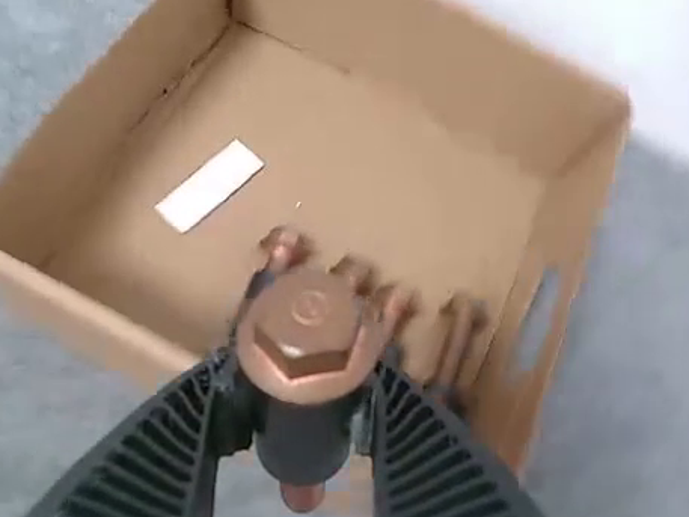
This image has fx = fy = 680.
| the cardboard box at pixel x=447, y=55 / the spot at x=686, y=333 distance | 17.9 centimetres |
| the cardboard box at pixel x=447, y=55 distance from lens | 30.9 centimetres |
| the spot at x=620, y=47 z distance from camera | 34.6 centimetres |
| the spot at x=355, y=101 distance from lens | 34.4 centimetres |
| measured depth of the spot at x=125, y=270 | 28.2 centimetres |
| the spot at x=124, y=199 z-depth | 29.3 centimetres |
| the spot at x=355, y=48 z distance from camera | 33.1 centimetres |
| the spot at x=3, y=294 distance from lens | 24.6 centimetres |
